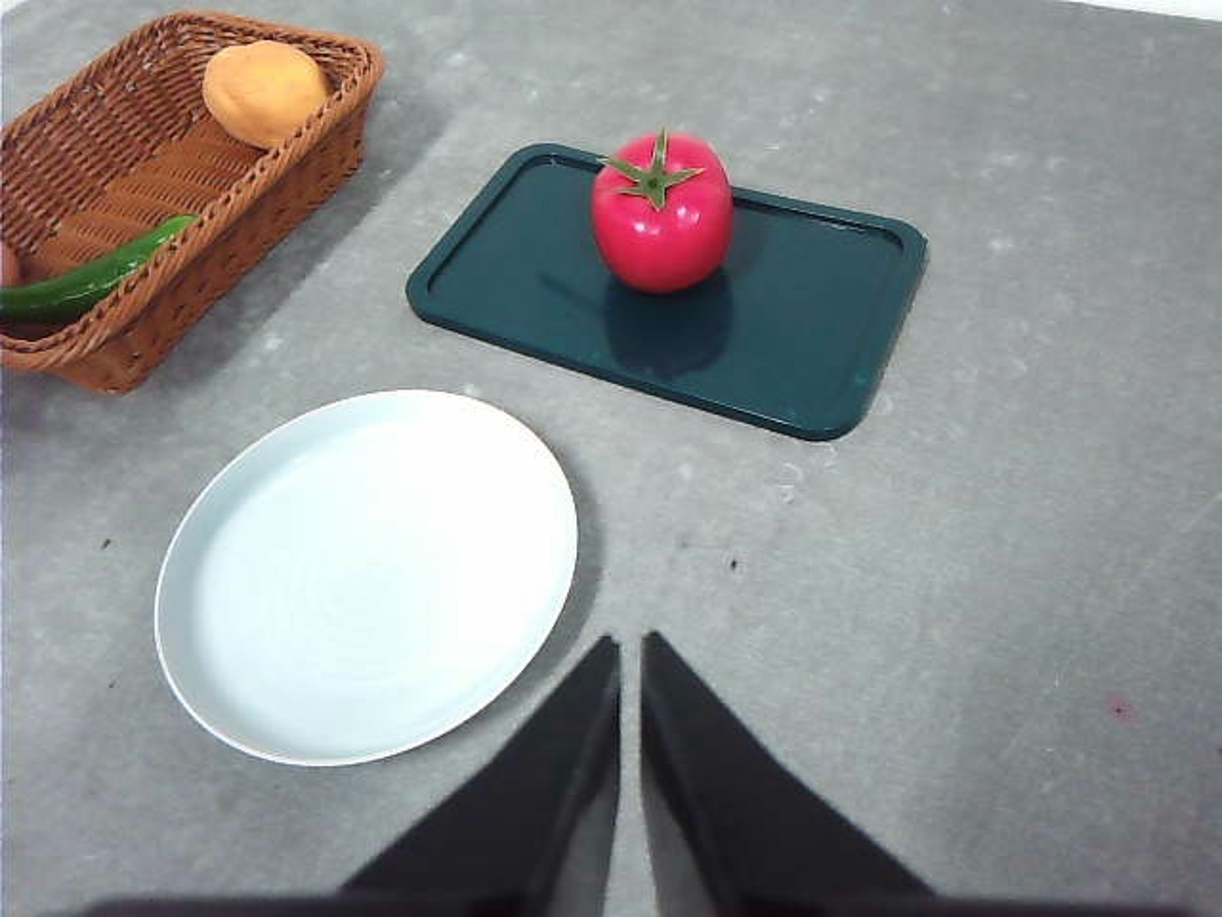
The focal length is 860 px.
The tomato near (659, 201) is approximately 7.3 centimetres in width.
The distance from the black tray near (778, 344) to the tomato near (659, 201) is 9.6 centimetres.
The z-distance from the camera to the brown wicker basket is 57.4 centimetres.
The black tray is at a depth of 45.3 centimetres.
